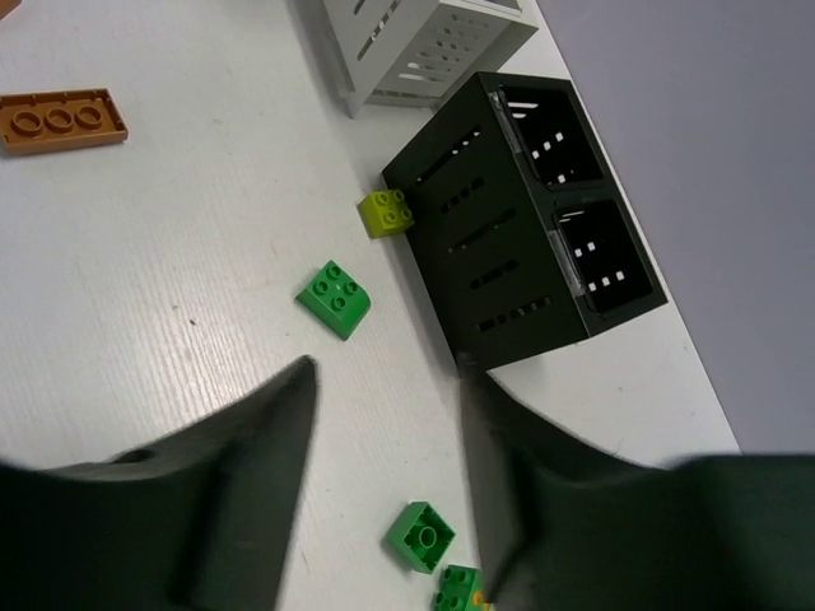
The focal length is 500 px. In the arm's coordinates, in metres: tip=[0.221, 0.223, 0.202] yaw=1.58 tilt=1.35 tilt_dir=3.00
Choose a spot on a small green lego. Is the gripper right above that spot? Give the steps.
Small green lego: pixel (333, 295)
Spot straight below the gripper: (225, 447)
Offset right in the image ~ 0.052 m
Offset up in the image ~ 0.105 m
Image right, in the arm's axes = (cos(yaw), sin(yaw)) = (cos(1.58), sin(1.58)) = (-0.009, 1.000)
Image up, in the arm's axes = (-sin(yaw), cos(yaw)) = (-1.000, -0.009)
Move = offset right * image right + offset up * image up = 0.052 * (-0.009, 1.000) + 0.105 * (-1.000, -0.009) = (-0.105, 0.051) m
New position = tip + move = (0.221, 0.223) + (-0.105, 0.051) = (0.116, 0.274) m
Distance to move = sqrt((-0.105)**2 + 0.051**2) = 0.117 m
Lined up (within 0.02 m)? 0.117 >= 0.02, so no
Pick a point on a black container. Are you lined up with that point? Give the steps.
Black container: pixel (530, 255)
Spot straight below the gripper: (225, 447)
Offset right in the image ~ 0.146 m
Offset up in the image ~ 0.121 m
Image right, in the arm's axes = (cos(yaw), sin(yaw)) = (cos(1.58), sin(1.58)) = (-0.009, 1.000)
Image up, in the arm's axes = (-sin(yaw), cos(yaw)) = (-1.000, -0.009)
Move = offset right * image right + offset up * image up = 0.146 * (-0.009, 1.000) + 0.121 * (-1.000, -0.009) = (-0.122, 0.145) m
New position = tip + move = (0.221, 0.223) + (-0.122, 0.145) = (0.099, 0.368) m
Distance to move = sqrt((-0.122)**2 + 0.145**2) = 0.189 m
Lined up (within 0.02 m)? 0.189 >= 0.02, so no
